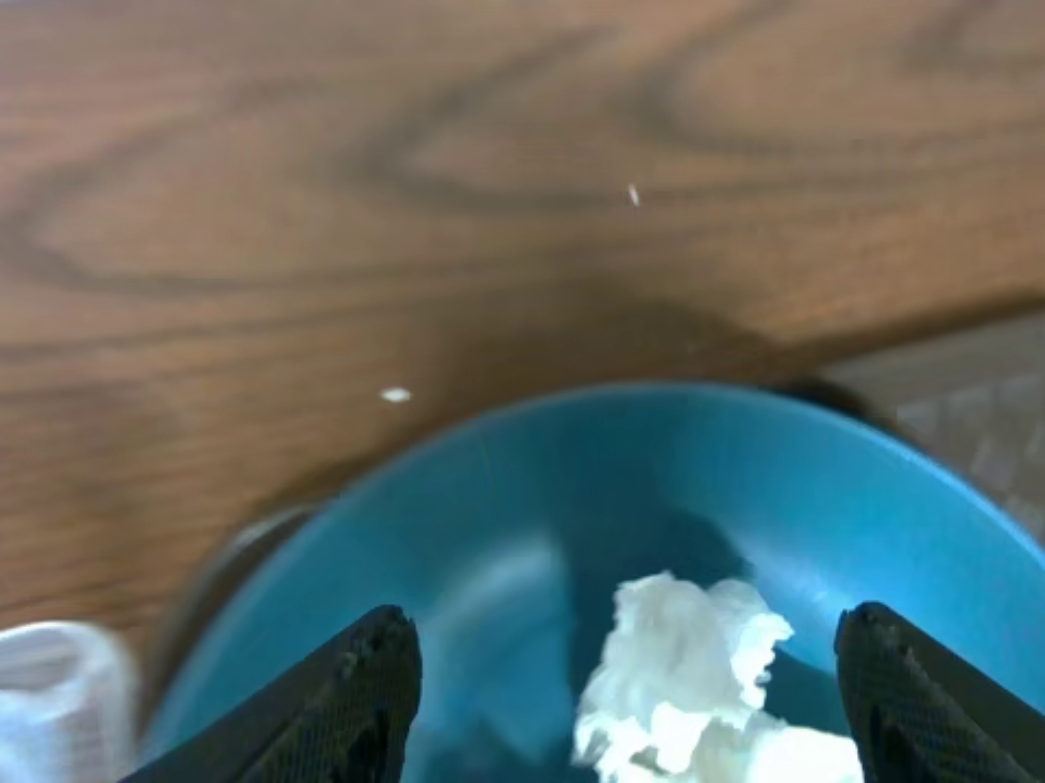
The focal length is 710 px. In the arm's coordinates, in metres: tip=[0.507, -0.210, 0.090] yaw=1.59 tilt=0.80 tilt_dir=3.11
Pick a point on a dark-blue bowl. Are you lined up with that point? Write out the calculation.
Dark-blue bowl: pixel (490, 512)
Where the gripper would land if lowered vertically: (600, 641)
Gap right in the image ~ -0.027 m
Gap up in the image ~ 0.030 m
Image right, in the arm's axes = (cos(yaw), sin(yaw)) = (cos(1.59), sin(1.59)) = (-0.019, 1.000)
Image up, in the arm's axes = (-sin(yaw), cos(yaw)) = (-1.000, -0.019)
Move = gap right * image right + gap up * image up = -0.027 * (-0.019, 1.000) + 0.030 * (-1.000, -0.019) = (-0.029, -0.028) m
Goal = tip + move = (0.507, -0.210) + (-0.029, -0.028) = (0.478, -0.238) m
Length of the move = sqrt((-0.029)**2 + (-0.028)**2) = 0.040 m
Lined up (within 0.02 m)? 0.040 >= 0.02, so no
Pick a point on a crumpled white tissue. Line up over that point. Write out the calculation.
Crumpled white tissue: pixel (684, 679)
Where the gripper would land if lowered vertically: (600, 641)
Gap right in the image ~ 0.017 m
Gap up in the image ~ -0.007 m
Image right, in the arm's axes = (cos(yaw), sin(yaw)) = (cos(1.59), sin(1.59)) = (-0.019, 1.000)
Image up, in the arm's axes = (-sin(yaw), cos(yaw)) = (-1.000, -0.019)
Move = gap right * image right + gap up * image up = 0.017 * (-0.019, 1.000) + (-0.007) * (-1.000, -0.019) = (0.007, 0.017) m
Goal = tip + move = (0.507, -0.210) + (0.007, 0.017) = (0.514, -0.193) m
Length of the move = sqrt(0.007**2 + 0.017**2) = 0.018 m
Lined up already (within 0.02 m)? 0.018 < 0.02, so yes
